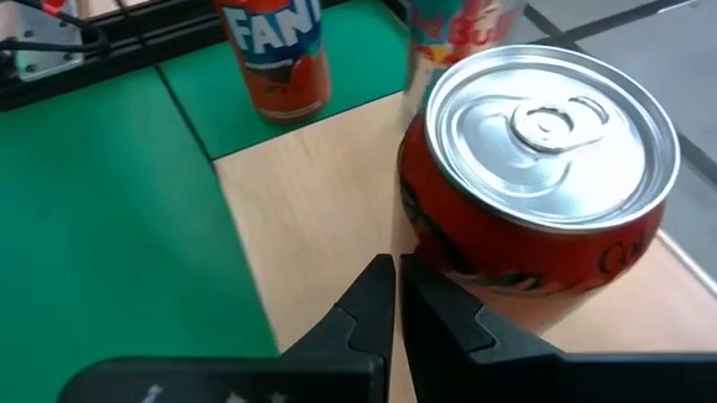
Say how much deeper pixel 329,30 sits than the red can @ 534,189. [cm] Round it. Say it as you would aloud.
twenty-nine centimetres
From this vantage point, how far off is the light-wood shelf @ 305,221, in cm? Round it. Say it as you would aloud.
twenty-two centimetres
Which of pixel 453,212 and pixel 20,10 is at the front, depth-wise?
pixel 453,212
From the camera, how far is pixel 477,261, in cm? Round it. Say it as you would aloud.
ten centimetres
i need the depth for pixel 610,20
[cm] Round it. Say it as you would aloud.
one hundred sixty-seven centimetres
Which one is less deep in the scene, pixel 433,63 or pixel 19,132?
pixel 433,63
how far away is pixel 20,10 from the light-wood shelf @ 305,221
[cm] Round it. Say it as you would aloud.
thirty-nine centimetres
Pixel 477,261 is how far from the red can @ 534,189, in cm? Round it. Say it as you would aloud.
two centimetres
